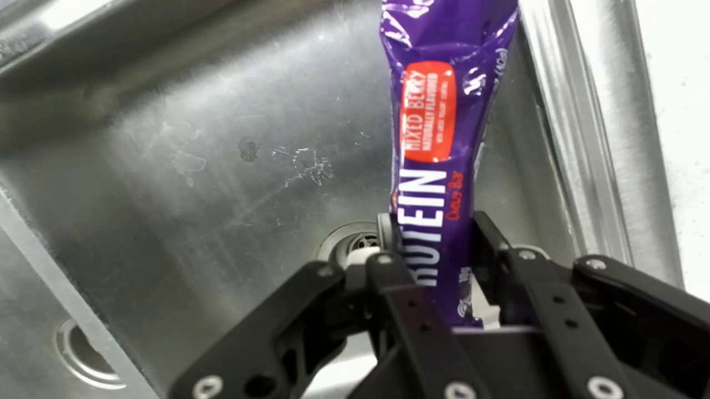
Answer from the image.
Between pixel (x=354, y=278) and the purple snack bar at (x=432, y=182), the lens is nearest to pixel (x=354, y=278).
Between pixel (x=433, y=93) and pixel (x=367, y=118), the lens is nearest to pixel (x=433, y=93).
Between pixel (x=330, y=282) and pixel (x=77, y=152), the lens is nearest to pixel (x=330, y=282).
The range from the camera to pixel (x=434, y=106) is 0.137 m.
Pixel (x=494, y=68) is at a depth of 0.135 m.
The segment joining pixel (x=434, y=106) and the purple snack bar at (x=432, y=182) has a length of 0.027 m.
